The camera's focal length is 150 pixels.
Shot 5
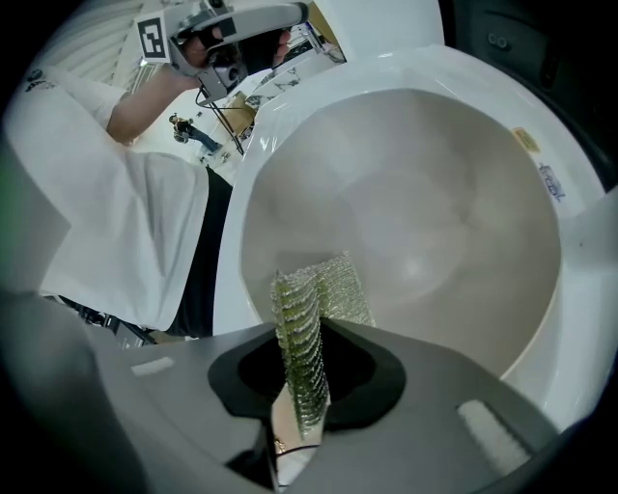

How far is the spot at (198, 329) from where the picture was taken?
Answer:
It's about 22.9 cm away.
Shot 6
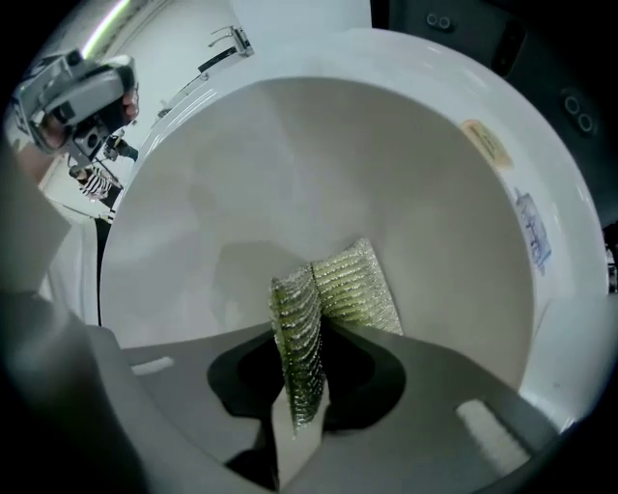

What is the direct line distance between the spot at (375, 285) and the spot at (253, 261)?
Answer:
Straight line: 9.6 cm.
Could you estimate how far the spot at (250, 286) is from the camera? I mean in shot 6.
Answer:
I'd say 11.1 cm.
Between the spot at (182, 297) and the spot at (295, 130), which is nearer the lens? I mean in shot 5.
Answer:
That would be the spot at (295, 130).
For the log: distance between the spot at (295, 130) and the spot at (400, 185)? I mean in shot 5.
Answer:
The distance is about 14.7 cm.
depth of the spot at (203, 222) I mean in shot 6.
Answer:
11.3 cm.
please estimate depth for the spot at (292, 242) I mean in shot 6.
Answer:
The depth is 10.7 cm.
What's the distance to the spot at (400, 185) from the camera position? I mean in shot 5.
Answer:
Its depth is about 15.1 cm.
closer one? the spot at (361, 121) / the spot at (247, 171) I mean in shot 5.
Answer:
The spot at (361, 121) is the nearer one.
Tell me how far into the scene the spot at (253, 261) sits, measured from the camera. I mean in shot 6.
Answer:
Maybe 11.0 cm.
